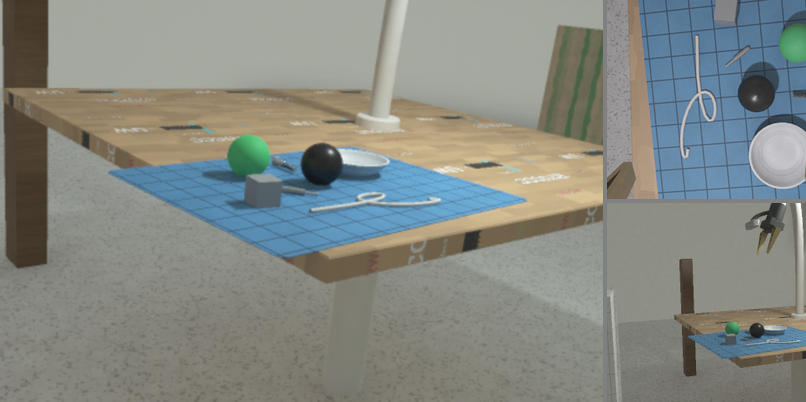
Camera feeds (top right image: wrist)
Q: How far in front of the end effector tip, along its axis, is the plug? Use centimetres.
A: 30.8 centimetres.
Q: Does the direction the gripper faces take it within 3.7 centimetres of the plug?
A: No.
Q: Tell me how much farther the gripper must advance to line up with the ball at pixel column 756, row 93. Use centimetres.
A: 24.1 centimetres.
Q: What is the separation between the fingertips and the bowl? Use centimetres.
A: 32.6 centimetres.
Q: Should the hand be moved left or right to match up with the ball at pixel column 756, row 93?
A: Right.
